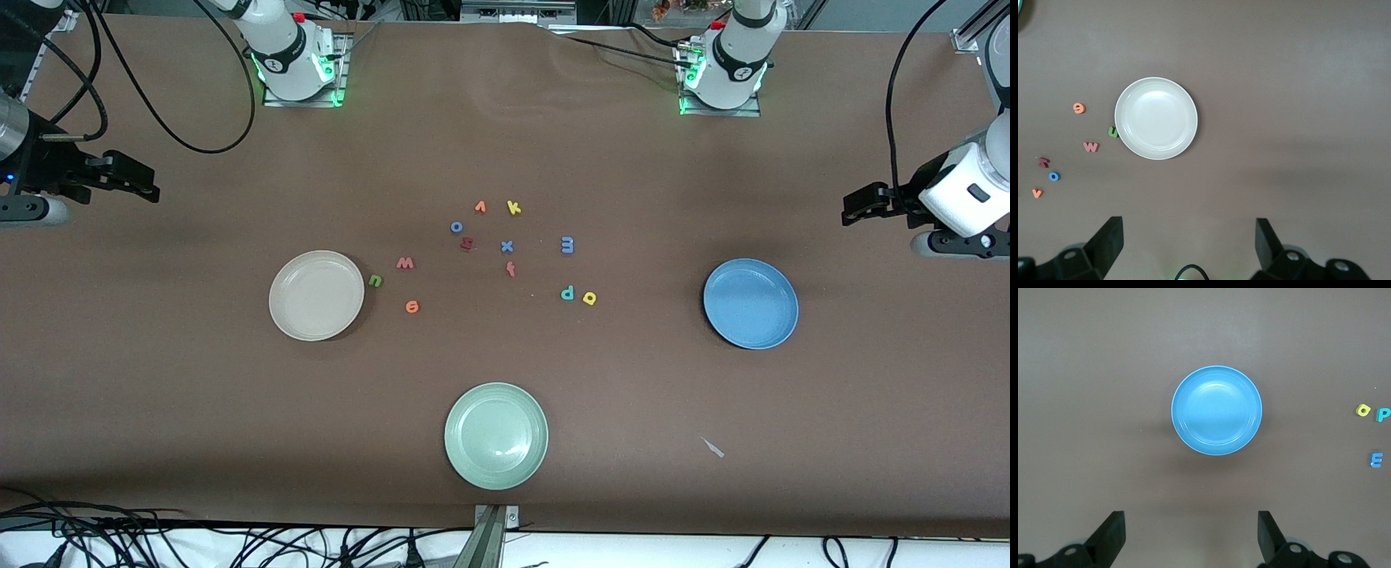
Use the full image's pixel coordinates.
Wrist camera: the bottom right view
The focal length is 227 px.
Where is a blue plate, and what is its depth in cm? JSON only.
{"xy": [1217, 410], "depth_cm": 50.6}
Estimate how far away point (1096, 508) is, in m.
0.57
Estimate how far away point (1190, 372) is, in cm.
49.4
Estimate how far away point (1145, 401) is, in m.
0.51
